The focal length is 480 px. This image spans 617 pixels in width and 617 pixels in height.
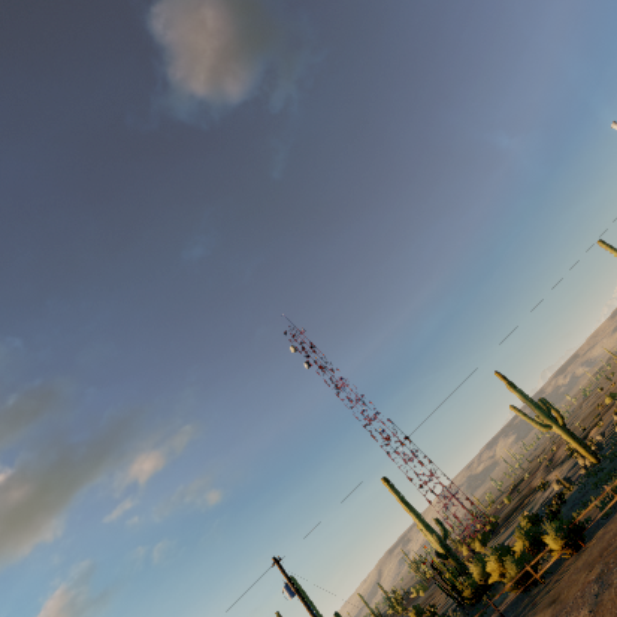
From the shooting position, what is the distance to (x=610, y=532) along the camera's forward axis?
17143mm

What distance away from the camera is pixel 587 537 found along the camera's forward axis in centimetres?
2001

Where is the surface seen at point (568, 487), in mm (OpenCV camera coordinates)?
(19409, 12968, 34483)

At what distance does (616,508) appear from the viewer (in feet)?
64.0

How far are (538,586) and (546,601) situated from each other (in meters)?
3.18

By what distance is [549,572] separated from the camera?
2056cm

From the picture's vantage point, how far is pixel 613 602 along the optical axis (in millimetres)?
11400

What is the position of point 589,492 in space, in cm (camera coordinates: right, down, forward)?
(1734, 1102, 2846)

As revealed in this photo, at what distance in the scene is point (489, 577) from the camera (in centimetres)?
2956

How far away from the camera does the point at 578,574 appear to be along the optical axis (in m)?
16.7

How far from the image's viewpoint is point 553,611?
15.8 m

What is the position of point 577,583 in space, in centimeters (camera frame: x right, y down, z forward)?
(918, 912, 1597)

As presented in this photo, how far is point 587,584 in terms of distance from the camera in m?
14.5
